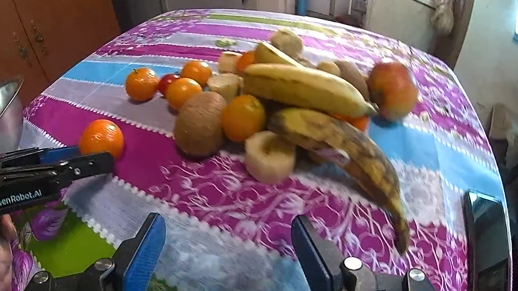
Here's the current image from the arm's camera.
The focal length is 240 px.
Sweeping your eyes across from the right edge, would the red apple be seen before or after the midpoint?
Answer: before
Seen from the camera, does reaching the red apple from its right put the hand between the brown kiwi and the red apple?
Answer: no
